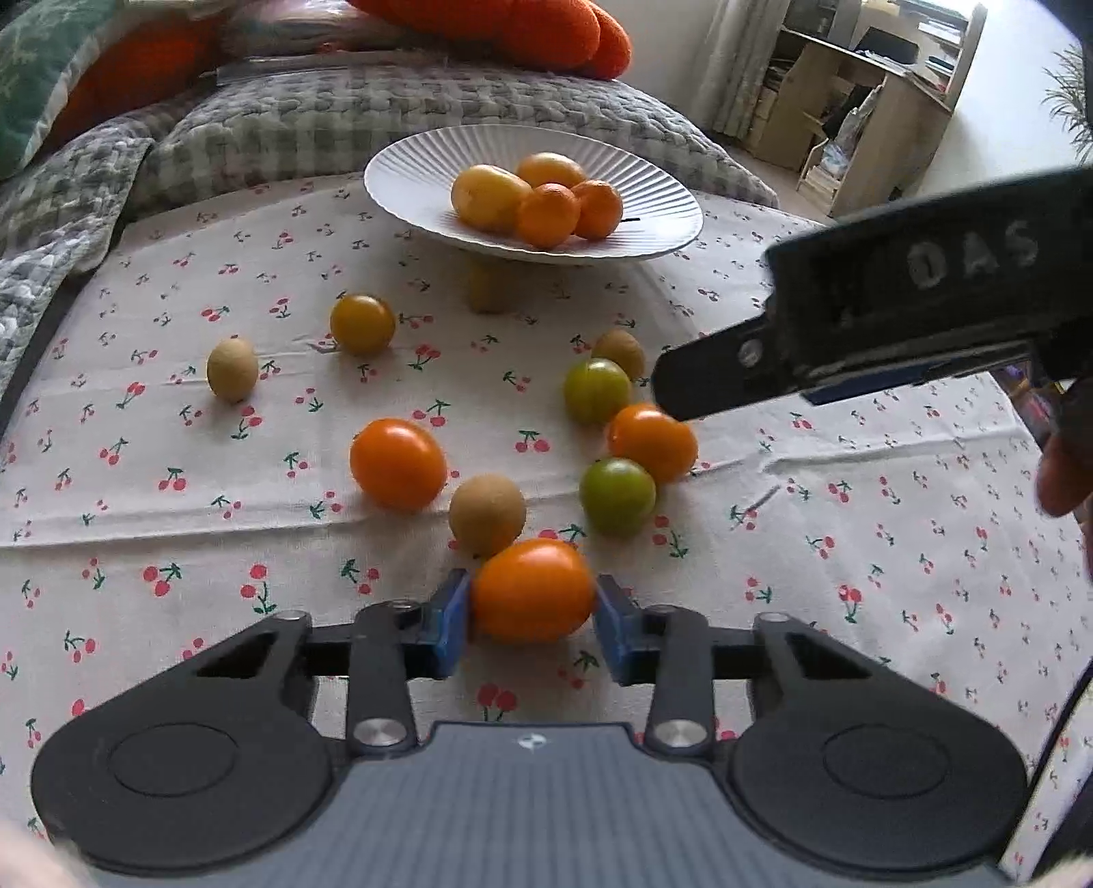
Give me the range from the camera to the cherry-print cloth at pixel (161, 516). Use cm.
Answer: The cherry-print cloth at pixel (161, 516) sits about 15.9 centimeters away.
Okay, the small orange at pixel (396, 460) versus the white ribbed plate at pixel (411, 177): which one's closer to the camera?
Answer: The small orange, I think.
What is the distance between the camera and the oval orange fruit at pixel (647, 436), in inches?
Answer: Looks like 7.3 inches.
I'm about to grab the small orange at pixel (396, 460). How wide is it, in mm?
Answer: Looks like 35 millimeters.
